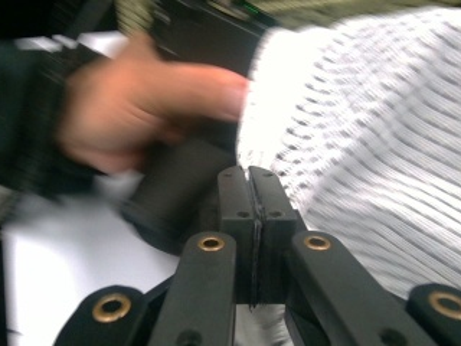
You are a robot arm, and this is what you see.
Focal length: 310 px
Quick check: how far is the point at [93, 251] from the point at [44, 88]?
A: 0.079 meters
B: 0.182 meters
C: 0.120 meters

C

Quick check: how far is the point at [313, 159] from the point at [284, 225]?
A: 0.064 meters
B: 0.031 meters
C: 0.007 meters
D: 0.015 meters

A

Quick check: how far is the point at [377, 123] from the point at [253, 71]?
A: 0.060 meters
B: 0.014 meters
C: 0.029 meters

A

Camera-to-point at [253, 71] range?
A: 0.931 meters
B: 0.275 meters
C: 0.150 meters
D: 0.506 meters

C

Please report the distance between the lens and the point at [377, 123].
A: 0.084 meters
B: 0.033 meters
C: 0.136 meters
D: 0.052 meters

C

